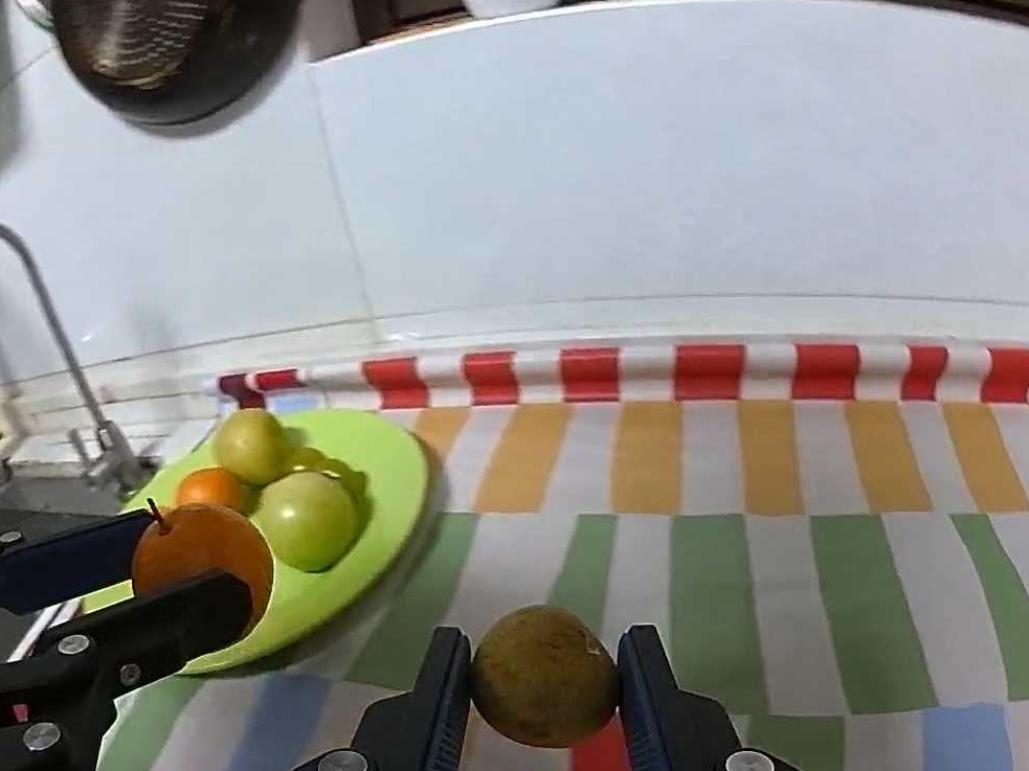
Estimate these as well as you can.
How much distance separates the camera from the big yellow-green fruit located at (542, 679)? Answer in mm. Depth: 108 millimetres.
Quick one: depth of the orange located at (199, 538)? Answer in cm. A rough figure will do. 14 centimetres from the camera.
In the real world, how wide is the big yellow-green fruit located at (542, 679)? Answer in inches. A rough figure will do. I'd say 1 inch.
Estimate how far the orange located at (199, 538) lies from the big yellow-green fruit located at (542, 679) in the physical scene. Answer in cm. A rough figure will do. Around 9 centimetres.
